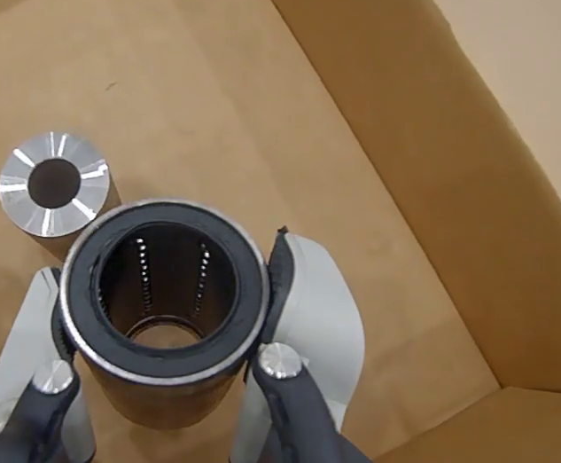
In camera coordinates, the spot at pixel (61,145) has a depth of 132 millimetres.
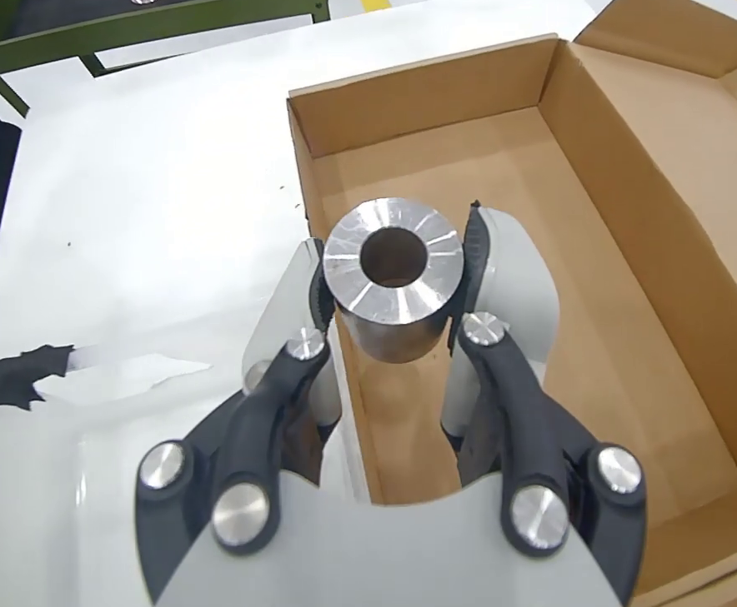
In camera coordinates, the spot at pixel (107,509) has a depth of 261 millimetres.
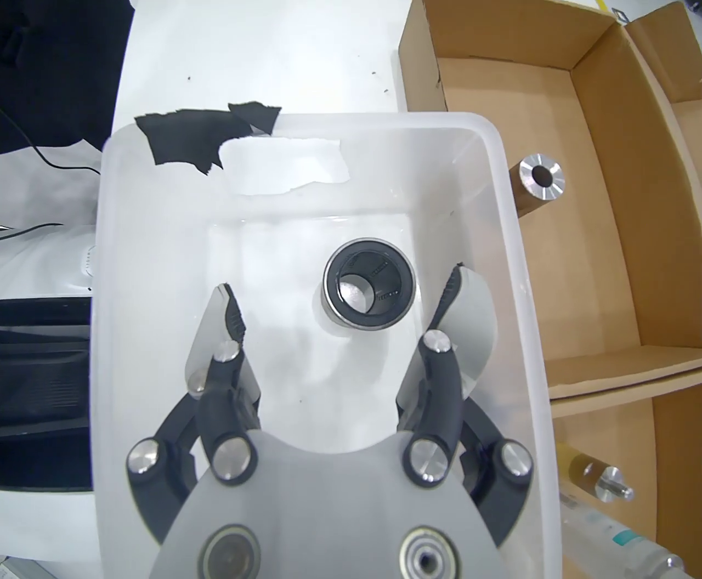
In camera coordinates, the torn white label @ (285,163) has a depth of 150 millimetres.
